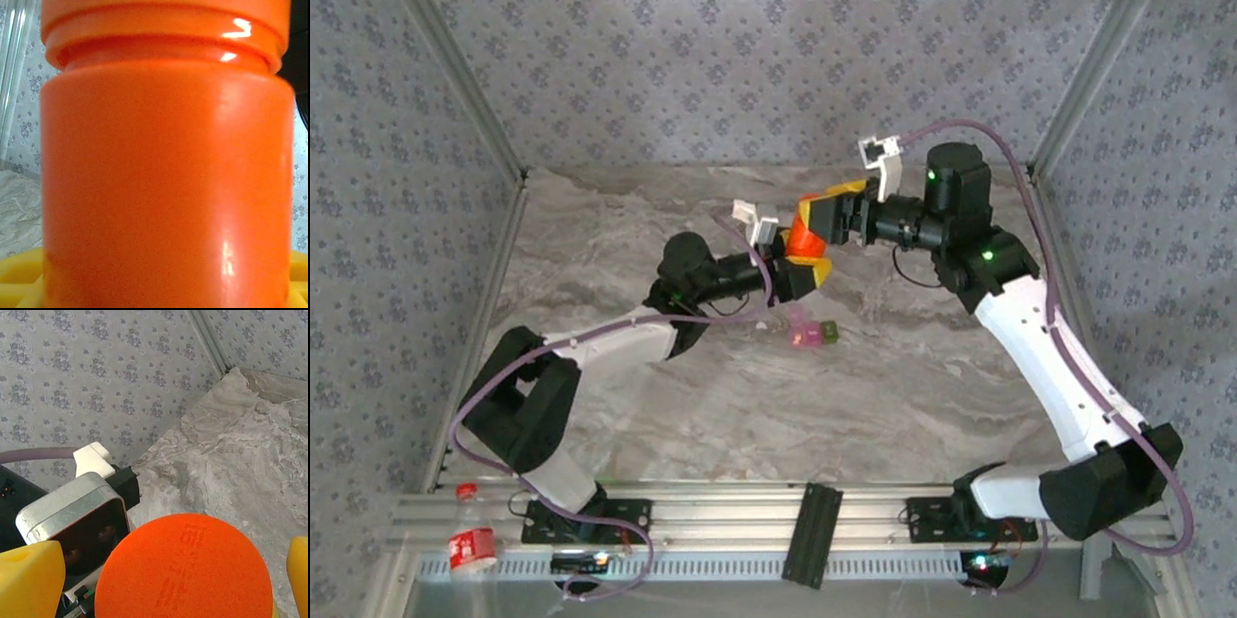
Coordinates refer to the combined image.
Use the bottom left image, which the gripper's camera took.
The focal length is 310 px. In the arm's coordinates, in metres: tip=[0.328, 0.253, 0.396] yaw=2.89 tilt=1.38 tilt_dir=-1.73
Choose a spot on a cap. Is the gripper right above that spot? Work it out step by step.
Cap: pixel (183, 571)
Going straight down, the gripper lands at: (175, 553)
Gap right in the image ≈ 0.003 m
Gap up in the image ≈ -0.007 m
Image right, in the arm's axes = (cos(yaw), sin(yaw)) = (cos(2.89), sin(2.89)) = (-0.969, 0.249)
Image up, in the arm's axes = (-sin(yaw), cos(yaw)) = (-0.249, -0.969)
Move = gap right * image right + gap up * image up = 0.003 * (-0.969, 0.249) + (-0.007) * (-0.249, -0.969) = (-0.001, 0.008) m
Target = tip + move = (0.328, 0.253) + (-0.001, 0.008) = (0.327, 0.261) m
Length of the move = sqrt((-0.001)^2 + 0.008^2) = 0.008 m
Lined up (within 0.02 m)? 0.008 < 0.02, so yes
